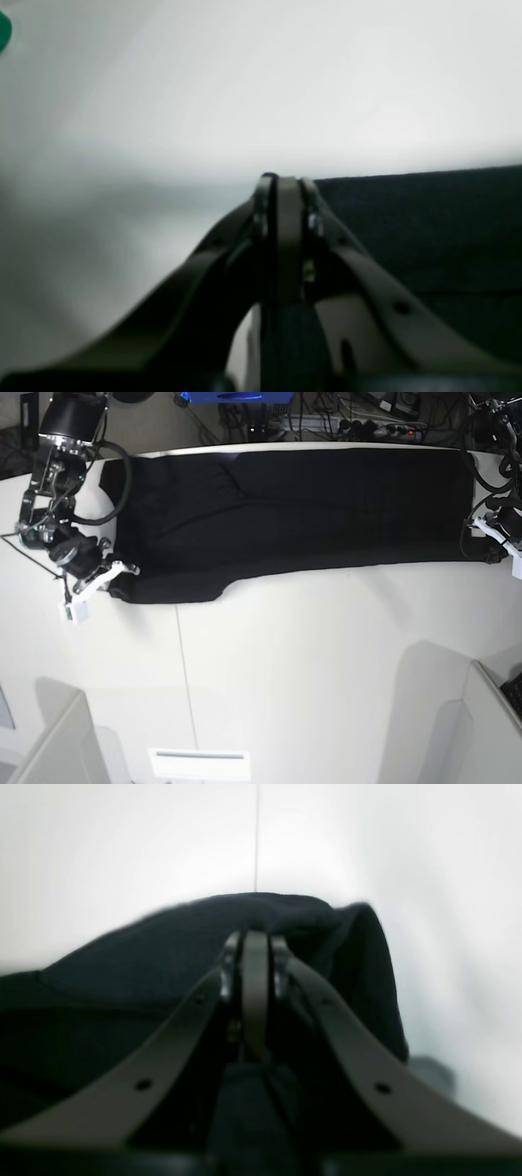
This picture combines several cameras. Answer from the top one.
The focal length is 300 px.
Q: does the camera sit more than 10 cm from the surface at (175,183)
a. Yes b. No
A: a
